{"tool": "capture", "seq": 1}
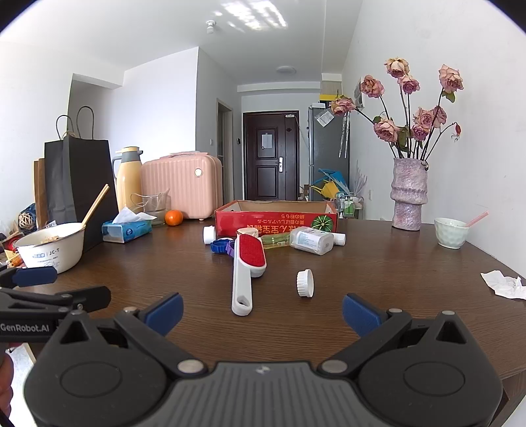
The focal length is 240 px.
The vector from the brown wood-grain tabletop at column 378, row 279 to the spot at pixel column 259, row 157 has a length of four hundred ninety-two centimetres.
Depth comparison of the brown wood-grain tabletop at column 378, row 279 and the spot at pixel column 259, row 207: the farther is the spot at pixel column 259, row 207.
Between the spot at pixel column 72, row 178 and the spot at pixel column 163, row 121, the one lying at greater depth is the spot at pixel column 163, row 121.
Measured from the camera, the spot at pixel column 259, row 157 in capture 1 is four hundred ninety-nine centimetres away.
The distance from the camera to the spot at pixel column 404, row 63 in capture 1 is forty-nine centimetres.
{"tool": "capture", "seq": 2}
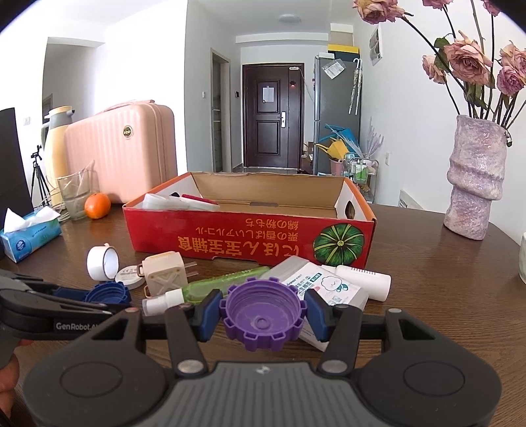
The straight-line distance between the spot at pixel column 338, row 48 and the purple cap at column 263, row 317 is three hundred thirty-six centimetres.
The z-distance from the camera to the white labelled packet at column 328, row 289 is twenty centimetres.
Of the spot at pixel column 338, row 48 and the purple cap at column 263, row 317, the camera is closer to the purple cap at column 263, row 317.
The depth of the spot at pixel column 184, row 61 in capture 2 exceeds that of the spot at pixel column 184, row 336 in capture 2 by two hundred seven centimetres.
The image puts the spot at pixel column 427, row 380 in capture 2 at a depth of four centimetres.
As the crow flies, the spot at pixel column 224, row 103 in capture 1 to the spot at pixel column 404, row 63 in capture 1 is three hundred ninety-one centimetres.
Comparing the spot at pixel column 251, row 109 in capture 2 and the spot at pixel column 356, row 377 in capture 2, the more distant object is the spot at pixel column 251, row 109 in capture 2.
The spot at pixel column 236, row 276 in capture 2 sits twenty-three centimetres from the camera.
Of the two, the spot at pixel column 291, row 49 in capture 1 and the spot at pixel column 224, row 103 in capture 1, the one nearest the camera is the spot at pixel column 291, row 49 in capture 1.
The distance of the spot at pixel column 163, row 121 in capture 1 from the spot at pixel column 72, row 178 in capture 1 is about two hundred ninety-three centimetres.
